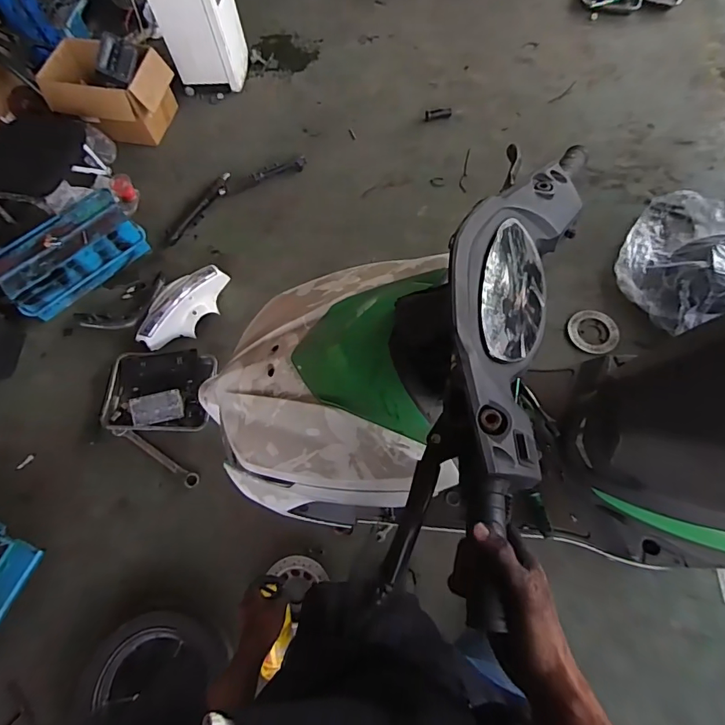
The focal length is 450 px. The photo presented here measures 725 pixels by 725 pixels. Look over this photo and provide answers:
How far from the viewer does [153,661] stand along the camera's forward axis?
4.369ft

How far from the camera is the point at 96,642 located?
148.4cm

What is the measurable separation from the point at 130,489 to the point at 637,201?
7.582ft

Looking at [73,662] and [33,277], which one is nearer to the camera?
[73,662]

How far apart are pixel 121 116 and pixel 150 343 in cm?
118.6

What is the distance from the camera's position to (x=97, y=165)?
2.00 meters

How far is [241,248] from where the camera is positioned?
1898 mm

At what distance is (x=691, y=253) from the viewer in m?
1.68

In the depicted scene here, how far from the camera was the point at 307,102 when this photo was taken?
218.8 cm

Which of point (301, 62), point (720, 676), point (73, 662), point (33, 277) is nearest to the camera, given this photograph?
point (720, 676)

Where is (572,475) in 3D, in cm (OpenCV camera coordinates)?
(48.2, 25.7, 107.3)

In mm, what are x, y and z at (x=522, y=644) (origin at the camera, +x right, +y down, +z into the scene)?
(129, 228, 384)

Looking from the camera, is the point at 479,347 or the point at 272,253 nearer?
the point at 479,347

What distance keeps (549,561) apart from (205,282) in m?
1.51

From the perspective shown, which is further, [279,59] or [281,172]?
[279,59]

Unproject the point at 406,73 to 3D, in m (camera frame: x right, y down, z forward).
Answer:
(0.225, -1.489, 2.277)

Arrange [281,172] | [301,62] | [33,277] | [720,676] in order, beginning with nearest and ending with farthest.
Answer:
[720,676] → [33,277] → [281,172] → [301,62]

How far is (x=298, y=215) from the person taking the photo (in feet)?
6.45

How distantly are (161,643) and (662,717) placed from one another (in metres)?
1.40

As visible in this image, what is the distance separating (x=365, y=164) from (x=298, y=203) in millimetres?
360

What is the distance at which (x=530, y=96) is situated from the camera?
2.19 m

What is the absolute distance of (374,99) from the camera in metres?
2.19

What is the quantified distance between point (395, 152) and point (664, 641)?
2048mm
